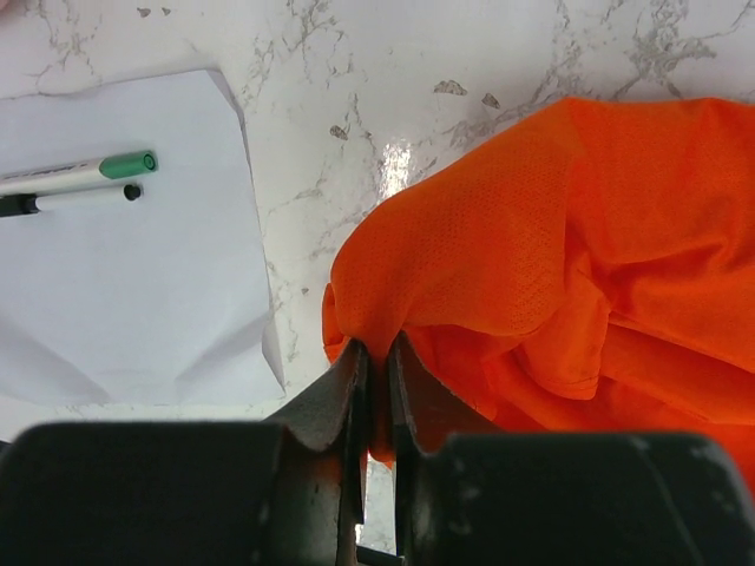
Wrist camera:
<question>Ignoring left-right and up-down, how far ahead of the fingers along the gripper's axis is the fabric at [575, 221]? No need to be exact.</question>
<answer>About 7 cm.</answer>
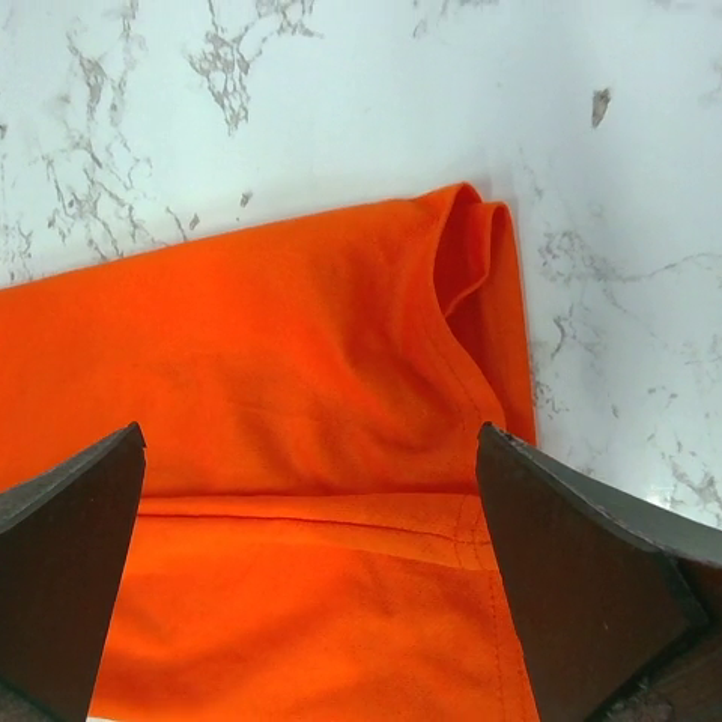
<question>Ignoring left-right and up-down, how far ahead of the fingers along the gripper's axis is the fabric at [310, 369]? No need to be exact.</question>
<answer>About 7 cm.</answer>
